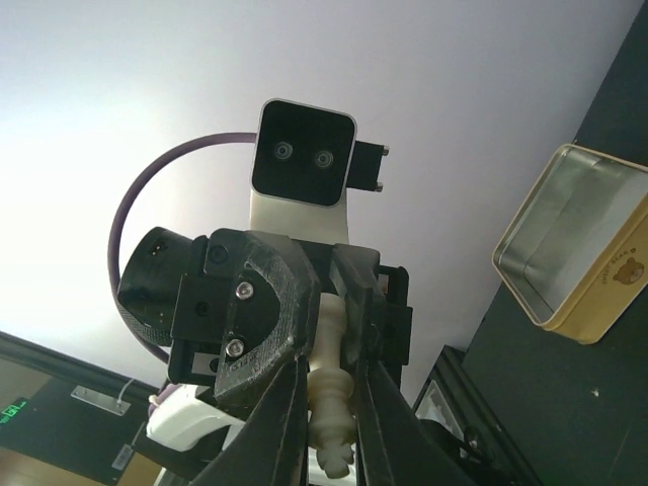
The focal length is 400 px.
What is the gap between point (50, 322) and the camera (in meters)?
0.782

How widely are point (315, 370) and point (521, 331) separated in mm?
524

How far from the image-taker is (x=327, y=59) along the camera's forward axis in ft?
2.084

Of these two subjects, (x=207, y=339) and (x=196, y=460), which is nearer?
(x=207, y=339)

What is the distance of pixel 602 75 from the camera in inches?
24.63

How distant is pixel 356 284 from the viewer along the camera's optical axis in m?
0.100

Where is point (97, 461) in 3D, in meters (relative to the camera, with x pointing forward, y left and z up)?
(0.657, 0.373, -0.364)

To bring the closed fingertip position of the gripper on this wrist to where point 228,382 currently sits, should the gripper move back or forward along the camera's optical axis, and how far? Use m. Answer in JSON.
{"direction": "forward", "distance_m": 0.039}

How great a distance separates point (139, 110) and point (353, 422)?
2.365 ft

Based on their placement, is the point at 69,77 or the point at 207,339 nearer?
the point at 207,339

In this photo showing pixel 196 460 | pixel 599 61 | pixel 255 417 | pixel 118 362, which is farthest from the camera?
pixel 118 362

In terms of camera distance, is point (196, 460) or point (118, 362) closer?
point (196, 460)

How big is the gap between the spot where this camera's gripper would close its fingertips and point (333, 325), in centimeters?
1.5

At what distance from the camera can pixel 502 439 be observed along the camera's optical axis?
47.5 cm

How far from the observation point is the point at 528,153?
650 mm

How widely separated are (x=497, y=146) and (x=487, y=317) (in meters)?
0.280

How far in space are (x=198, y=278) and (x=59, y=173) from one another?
27.78 inches

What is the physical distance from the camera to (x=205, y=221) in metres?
0.711

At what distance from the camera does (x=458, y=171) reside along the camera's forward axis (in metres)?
0.661

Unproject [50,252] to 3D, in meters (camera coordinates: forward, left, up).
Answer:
(0.750, 0.516, -0.016)

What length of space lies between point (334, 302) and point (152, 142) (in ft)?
2.219

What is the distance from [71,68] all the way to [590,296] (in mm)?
823

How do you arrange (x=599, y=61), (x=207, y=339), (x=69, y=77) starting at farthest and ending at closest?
(x=69, y=77), (x=599, y=61), (x=207, y=339)

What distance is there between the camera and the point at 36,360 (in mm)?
784

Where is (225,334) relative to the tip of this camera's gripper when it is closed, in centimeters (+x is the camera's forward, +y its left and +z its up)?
(4.5, 3.6, 0.1)

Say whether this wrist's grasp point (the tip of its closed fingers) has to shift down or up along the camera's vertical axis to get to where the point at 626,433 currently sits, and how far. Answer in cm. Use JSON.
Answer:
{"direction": "down", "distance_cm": 13.0}

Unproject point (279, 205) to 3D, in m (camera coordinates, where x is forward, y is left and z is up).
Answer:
(0.173, 0.017, 0.017)
